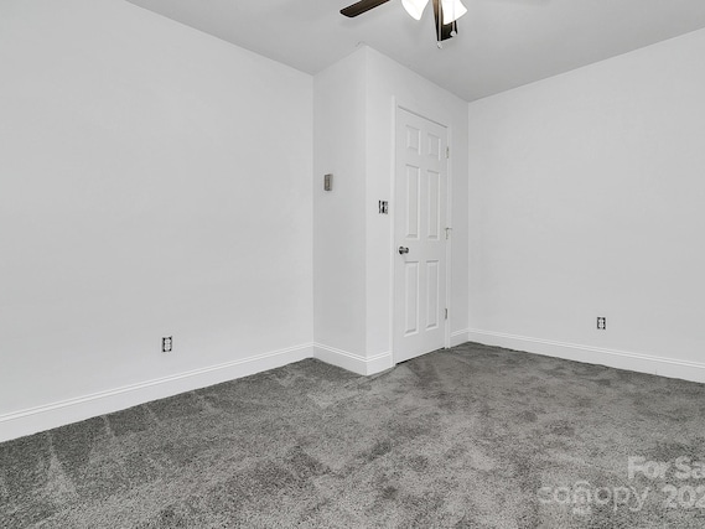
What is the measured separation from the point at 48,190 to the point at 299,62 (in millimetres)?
2078

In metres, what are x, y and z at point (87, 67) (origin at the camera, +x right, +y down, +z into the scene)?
(-1.58, -1.17, 2.25)

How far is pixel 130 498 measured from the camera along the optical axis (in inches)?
59.0

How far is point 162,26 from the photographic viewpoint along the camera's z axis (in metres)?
2.53

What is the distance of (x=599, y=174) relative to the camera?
10.4ft

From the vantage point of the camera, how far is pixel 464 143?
13.0ft

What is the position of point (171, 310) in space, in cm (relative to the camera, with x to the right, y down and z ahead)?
(-125, 32, 259)

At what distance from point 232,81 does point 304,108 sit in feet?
2.22

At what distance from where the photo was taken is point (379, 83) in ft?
9.84

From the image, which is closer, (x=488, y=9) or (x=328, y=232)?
(x=488, y=9)

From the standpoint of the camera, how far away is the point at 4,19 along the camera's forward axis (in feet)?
6.59

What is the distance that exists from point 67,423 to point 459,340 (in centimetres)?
326

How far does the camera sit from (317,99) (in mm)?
3350

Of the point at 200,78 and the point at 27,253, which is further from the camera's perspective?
the point at 200,78

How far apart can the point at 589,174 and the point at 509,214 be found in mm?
767

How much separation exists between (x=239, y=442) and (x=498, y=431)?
1.38m

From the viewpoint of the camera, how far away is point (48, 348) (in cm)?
215

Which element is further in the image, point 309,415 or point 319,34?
point 319,34

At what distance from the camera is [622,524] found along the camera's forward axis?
1.31m

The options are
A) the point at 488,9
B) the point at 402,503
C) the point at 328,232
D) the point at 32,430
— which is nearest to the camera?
the point at 402,503

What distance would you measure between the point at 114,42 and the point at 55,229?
47.8 inches

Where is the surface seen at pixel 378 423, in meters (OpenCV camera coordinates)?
(0.15, 0.91, 2.13)

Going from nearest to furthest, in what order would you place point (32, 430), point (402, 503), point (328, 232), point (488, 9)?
point (402, 503), point (32, 430), point (488, 9), point (328, 232)
